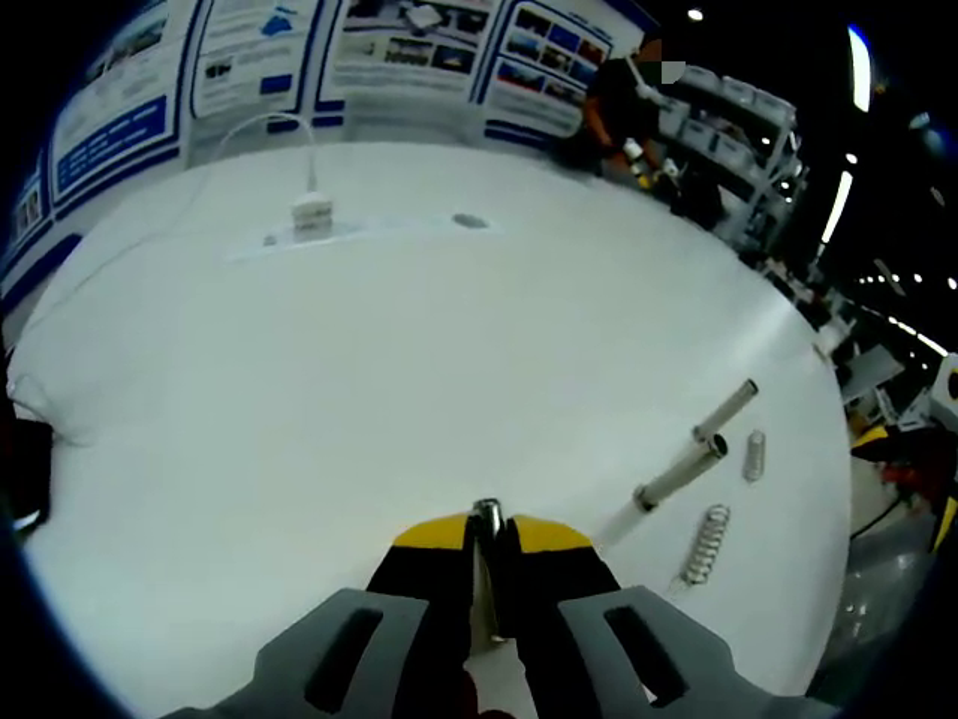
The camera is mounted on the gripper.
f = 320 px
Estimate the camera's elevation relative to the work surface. 13.0 centimeters
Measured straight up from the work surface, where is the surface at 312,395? 0.0 centimeters
